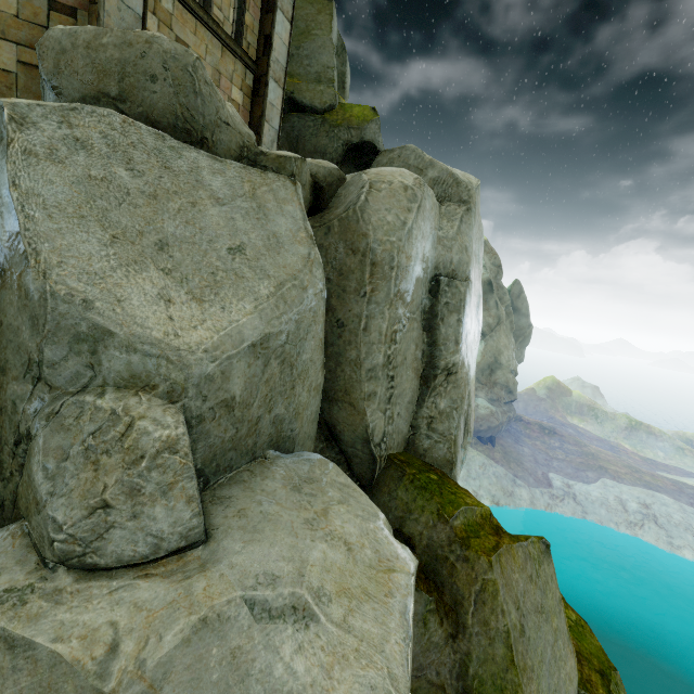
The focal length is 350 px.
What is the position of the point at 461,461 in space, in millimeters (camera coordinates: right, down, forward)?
(3830, 3830, 11617)

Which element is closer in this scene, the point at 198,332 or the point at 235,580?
the point at 235,580

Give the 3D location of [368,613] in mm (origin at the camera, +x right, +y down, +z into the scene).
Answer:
(198, 2487, 3242)

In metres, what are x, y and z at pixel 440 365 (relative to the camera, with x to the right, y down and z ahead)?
(2.45, 0.50, 9.05)

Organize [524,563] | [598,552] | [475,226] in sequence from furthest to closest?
[598,552]
[475,226]
[524,563]

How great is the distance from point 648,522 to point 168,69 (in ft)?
179

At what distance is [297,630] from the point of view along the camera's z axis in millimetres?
2861

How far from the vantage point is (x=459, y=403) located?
32.6ft

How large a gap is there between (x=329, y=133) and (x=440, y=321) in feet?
26.8

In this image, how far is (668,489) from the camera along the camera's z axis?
43.4 m

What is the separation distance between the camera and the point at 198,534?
3.22m

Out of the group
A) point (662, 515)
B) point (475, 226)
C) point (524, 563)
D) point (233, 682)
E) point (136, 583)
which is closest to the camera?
point (233, 682)

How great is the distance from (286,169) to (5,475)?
5859mm

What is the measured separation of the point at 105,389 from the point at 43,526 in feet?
3.90

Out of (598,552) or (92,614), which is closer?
(92,614)

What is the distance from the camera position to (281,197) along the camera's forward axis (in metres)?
5.39

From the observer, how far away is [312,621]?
9.62ft

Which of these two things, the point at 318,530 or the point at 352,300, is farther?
the point at 352,300

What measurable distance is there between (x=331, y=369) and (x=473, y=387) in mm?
6461

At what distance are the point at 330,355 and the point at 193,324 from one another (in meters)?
3.79

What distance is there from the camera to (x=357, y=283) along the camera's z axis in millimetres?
7012

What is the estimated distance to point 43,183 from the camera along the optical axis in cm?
348

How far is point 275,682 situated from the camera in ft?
8.68
